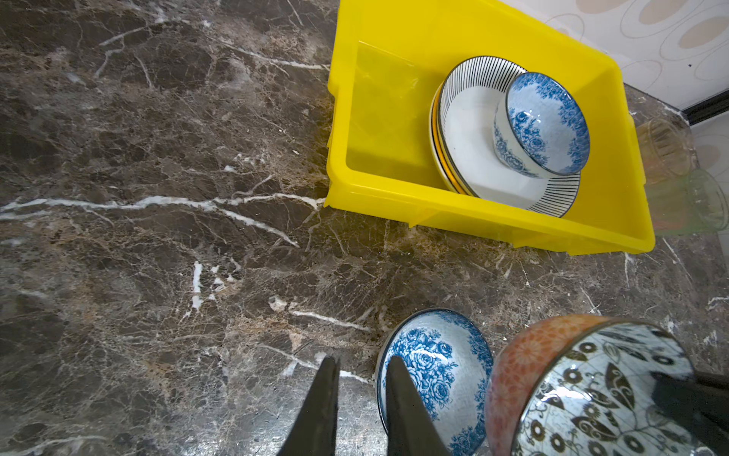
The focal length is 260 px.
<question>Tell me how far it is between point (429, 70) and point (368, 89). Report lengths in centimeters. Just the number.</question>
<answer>9.8</answer>
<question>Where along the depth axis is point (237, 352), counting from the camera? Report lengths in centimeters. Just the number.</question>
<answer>22.7</answer>
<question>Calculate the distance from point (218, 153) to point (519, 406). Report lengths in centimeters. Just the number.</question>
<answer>29.8</answer>
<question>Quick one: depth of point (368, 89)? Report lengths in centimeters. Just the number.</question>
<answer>32.1</answer>
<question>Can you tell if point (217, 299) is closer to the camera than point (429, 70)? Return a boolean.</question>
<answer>True</answer>
